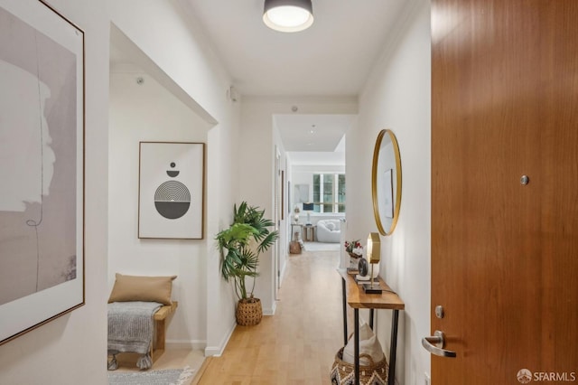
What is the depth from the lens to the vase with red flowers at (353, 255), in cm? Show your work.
Edge pixels: (350, 240), (356, 269)
Physical span across the view: about 25.7 cm
Apparent span = sqrt((356 - 350)^2 + (269 - 240)^2) = 30 px
Focal length: about 340 px
Distance from the camera = focal length * physical span / apparent span = 340 * 25.7 / 30 = 291.3 cm
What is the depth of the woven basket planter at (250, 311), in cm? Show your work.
Edge pixels: (249, 298), (249, 326)
Physical span across the view: about 31.3 cm
Apparent span = 326 - 298 = 28 px
Distance from the camera = focal length * physical span / apparent span = 340 * 31.3 / 28 = 380.1 cm
